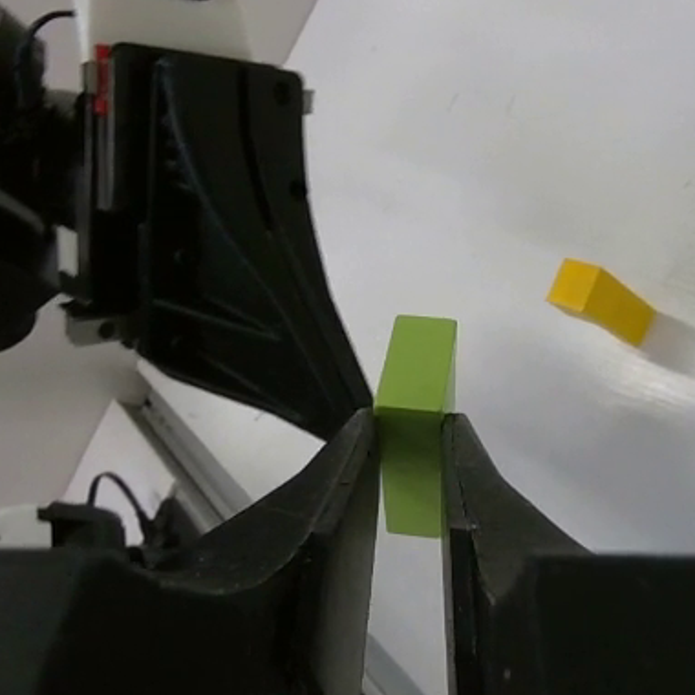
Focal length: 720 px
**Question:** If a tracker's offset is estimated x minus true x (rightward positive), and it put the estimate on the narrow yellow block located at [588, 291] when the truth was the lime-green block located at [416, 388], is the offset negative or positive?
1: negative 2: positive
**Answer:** 2: positive

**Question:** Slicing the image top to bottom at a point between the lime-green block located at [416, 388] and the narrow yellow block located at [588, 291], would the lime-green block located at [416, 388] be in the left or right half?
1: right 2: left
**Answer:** 2: left

